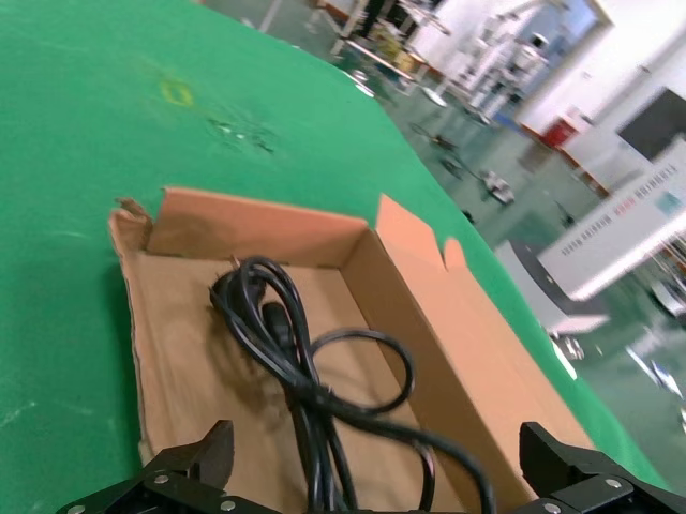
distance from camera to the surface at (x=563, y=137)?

619.1 cm

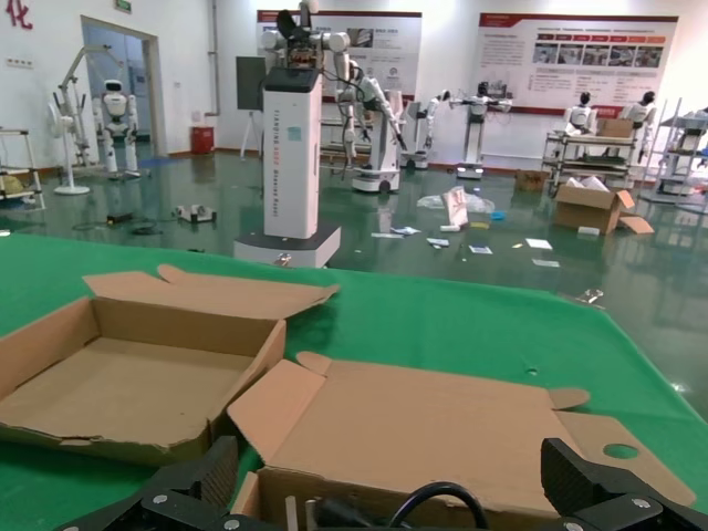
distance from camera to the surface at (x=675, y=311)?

268.5 cm

